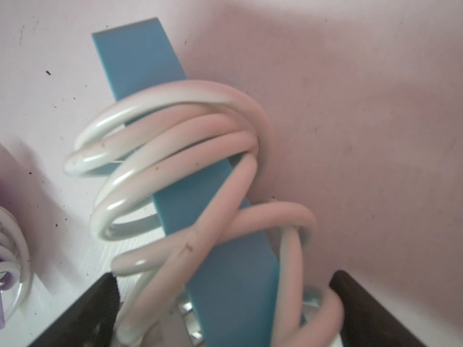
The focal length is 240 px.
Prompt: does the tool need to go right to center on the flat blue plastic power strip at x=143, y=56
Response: No.

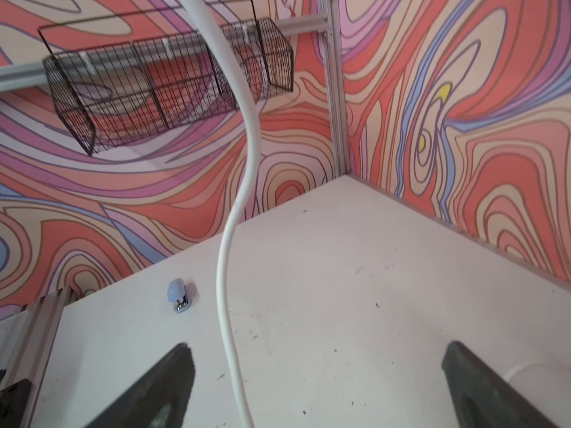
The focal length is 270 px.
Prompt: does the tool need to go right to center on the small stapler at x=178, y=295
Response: No.

